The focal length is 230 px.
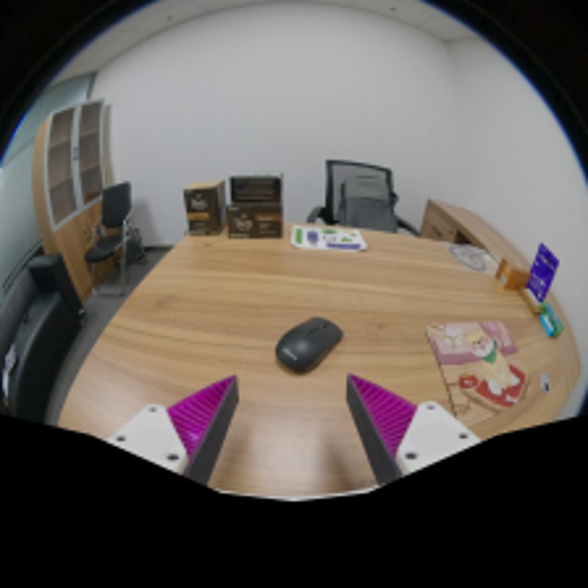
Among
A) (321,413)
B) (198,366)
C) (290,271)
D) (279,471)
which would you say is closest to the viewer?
(279,471)

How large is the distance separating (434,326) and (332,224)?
3.585ft

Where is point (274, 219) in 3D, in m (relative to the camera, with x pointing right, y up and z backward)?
(-0.051, 0.189, -0.568)

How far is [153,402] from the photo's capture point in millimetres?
235

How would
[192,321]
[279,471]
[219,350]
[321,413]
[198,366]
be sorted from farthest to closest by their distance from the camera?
[192,321] → [219,350] → [198,366] → [321,413] → [279,471]

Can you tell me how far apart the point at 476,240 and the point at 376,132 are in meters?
1.076

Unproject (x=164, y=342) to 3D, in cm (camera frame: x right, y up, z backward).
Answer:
(-20.7, -7.9, -31.7)

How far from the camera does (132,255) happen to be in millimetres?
1825

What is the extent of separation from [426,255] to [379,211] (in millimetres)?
671

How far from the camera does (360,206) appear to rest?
1.152 meters

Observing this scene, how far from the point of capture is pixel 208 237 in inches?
23.78

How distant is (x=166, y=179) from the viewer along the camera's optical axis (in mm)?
1595

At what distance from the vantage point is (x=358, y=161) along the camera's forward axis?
1.448 meters

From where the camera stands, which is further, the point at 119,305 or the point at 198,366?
the point at 119,305

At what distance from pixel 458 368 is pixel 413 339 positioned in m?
0.098

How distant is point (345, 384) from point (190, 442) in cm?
24.0

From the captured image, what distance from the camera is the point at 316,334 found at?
312mm

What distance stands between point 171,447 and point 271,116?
5.944 ft

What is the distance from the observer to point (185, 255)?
525 millimetres

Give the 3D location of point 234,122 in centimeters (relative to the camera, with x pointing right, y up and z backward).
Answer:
(-44.3, 127.5, -131.3)

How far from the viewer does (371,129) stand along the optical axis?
4.196 feet

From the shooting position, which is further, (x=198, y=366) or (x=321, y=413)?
(x=198, y=366)
